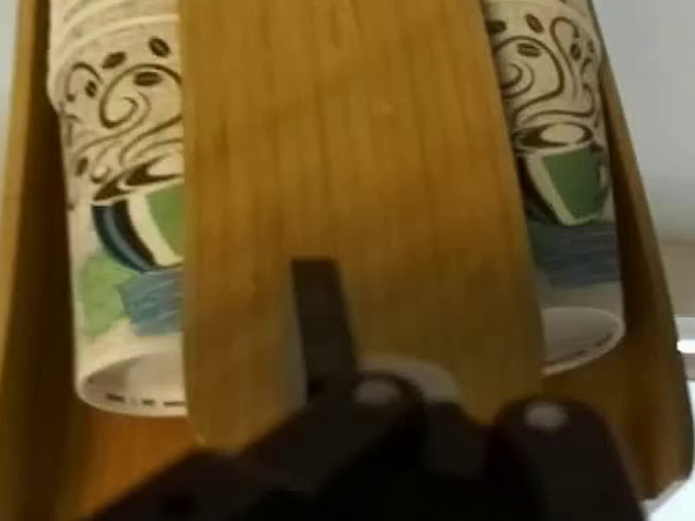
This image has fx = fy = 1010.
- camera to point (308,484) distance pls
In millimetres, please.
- 109 millimetres
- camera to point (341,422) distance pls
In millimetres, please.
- 115 millimetres
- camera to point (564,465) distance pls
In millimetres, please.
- 96 millimetres
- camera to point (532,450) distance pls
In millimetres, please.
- 98 millimetres
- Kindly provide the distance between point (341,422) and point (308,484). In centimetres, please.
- 0.9 centimetres
